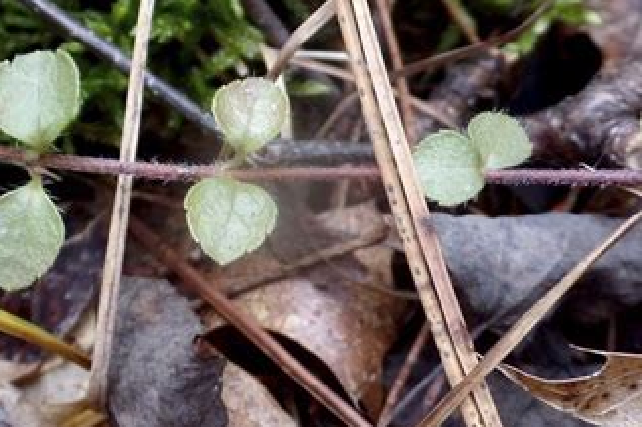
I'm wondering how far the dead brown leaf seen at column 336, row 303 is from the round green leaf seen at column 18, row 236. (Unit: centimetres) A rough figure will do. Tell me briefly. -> Looks like 4 centimeters.
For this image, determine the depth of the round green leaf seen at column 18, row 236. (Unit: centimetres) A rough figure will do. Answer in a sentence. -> It's 12 centimeters away.
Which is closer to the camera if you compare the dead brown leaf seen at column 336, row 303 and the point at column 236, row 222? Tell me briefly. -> The point at column 236, row 222, I think.
